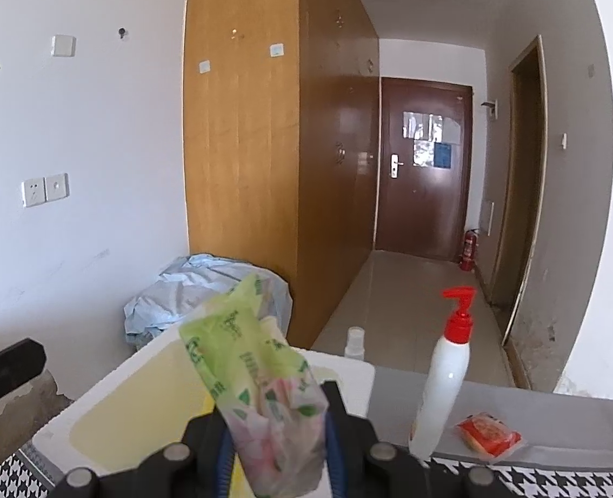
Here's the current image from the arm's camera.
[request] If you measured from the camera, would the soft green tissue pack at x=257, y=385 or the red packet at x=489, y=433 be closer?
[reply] the soft green tissue pack
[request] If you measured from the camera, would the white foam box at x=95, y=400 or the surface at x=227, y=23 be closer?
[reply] the white foam box at x=95, y=400
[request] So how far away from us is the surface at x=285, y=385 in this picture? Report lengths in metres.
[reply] 0.100 metres
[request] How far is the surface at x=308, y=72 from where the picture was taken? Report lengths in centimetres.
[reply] 132.7 centimetres
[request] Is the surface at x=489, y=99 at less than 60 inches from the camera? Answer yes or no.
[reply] no
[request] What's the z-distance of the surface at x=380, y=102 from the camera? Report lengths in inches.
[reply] 135.0 inches
